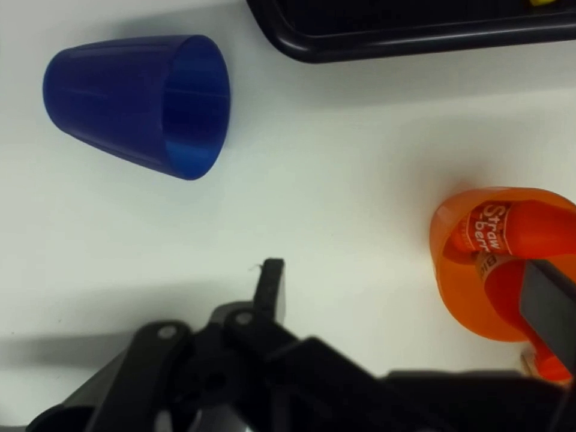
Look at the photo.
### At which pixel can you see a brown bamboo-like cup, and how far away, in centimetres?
brown bamboo-like cup not visible

### What's the straight distance from the spot at column 114, row 351 over to the spot at column 177, row 219?
11.2 cm

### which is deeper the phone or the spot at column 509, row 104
no phone visible

